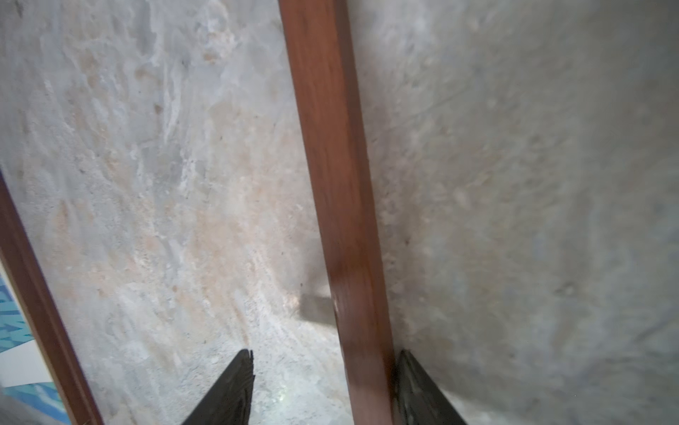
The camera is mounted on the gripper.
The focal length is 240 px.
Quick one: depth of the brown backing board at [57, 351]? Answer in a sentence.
It's roughly 23.8 centimeters from the lens.
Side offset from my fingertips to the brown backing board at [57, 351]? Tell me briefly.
Probably 27.1 centimeters to the left.
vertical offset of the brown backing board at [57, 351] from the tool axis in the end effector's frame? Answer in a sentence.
Move 12.2 centimeters down.
